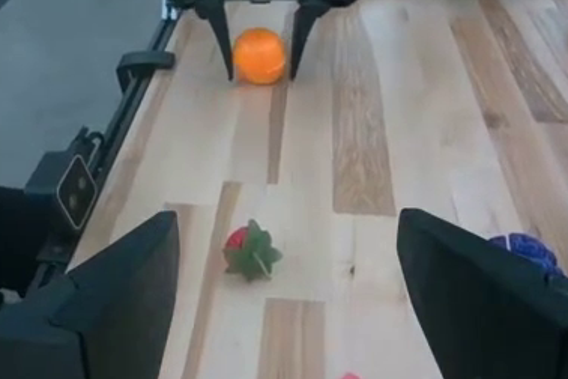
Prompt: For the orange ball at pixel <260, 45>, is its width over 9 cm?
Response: No

